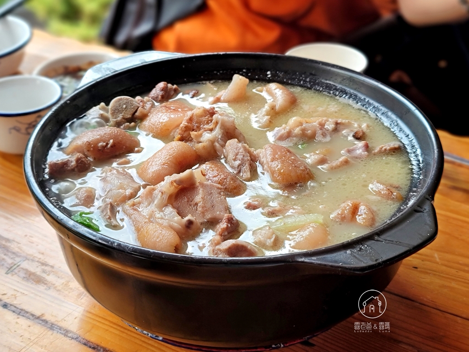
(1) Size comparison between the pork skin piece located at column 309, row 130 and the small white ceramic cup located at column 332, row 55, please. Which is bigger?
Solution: The small white ceramic cup.
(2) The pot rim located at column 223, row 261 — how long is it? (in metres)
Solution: 0.26 m.
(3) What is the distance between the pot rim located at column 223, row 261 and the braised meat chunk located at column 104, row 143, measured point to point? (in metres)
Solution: 0.19 m.
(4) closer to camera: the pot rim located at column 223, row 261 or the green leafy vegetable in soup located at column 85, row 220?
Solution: The pot rim.
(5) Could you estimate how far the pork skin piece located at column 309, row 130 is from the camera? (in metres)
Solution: 0.61 m.
